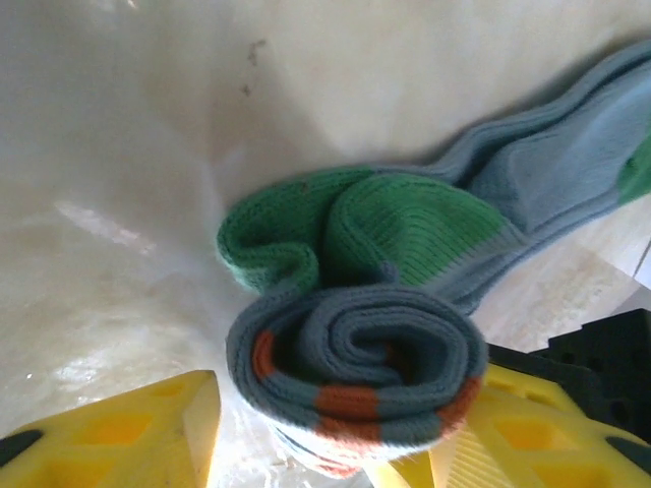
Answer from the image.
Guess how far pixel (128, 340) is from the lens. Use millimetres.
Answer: Depth: 81 millimetres.
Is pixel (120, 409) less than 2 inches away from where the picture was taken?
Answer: No
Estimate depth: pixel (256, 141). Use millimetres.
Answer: It's roughly 69 millimetres from the lens.
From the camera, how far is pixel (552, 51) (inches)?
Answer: Around 3.9 inches.
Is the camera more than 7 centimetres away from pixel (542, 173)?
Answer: Yes
